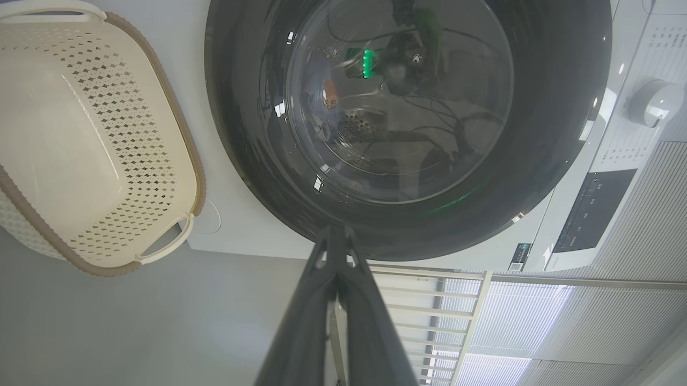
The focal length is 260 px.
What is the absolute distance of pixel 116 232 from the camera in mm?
367

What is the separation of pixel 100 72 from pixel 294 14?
0.295 meters

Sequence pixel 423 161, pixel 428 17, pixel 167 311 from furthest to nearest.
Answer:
1. pixel 167 311
2. pixel 423 161
3. pixel 428 17

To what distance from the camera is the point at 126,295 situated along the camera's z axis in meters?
0.443

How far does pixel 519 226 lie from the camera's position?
0.394 metres

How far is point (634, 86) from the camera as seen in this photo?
281 millimetres

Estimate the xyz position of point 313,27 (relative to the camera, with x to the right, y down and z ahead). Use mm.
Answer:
(-38, -205, 330)

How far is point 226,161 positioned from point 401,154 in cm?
28.5

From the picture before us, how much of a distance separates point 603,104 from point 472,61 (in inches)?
6.17

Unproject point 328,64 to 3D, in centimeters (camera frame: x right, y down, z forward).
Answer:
(-2.1, -16.8, 35.6)

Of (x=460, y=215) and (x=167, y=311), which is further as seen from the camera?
(x=167, y=311)

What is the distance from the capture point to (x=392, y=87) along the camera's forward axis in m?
0.359

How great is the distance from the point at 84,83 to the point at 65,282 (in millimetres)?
288

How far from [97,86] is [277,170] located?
29.3cm

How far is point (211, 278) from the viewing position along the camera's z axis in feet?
2.209

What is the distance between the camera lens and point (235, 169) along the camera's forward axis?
1.304 ft

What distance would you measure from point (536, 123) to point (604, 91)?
68 mm

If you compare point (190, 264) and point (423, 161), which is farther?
point (190, 264)

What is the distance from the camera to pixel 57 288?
0.340 metres

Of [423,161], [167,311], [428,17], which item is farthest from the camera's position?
[167,311]

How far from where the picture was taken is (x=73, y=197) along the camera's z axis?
0.367 m

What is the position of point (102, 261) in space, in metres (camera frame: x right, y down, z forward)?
(-0.293, 0.091, 0.307)

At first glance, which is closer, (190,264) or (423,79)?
(423,79)
